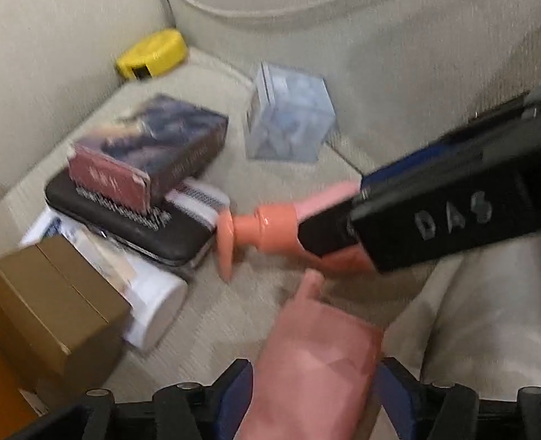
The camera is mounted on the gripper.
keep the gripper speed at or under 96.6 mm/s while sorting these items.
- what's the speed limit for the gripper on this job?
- the gripper speed limit is 96.6 mm/s.
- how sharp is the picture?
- it's a bit soft and blurry, without much fine detail.
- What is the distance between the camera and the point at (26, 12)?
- 28.1 cm
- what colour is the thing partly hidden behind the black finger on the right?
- orangey pink
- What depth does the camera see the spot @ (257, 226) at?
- 22.3 cm
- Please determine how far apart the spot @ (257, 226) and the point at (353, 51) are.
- 14.1 cm
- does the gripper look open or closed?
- it looks open
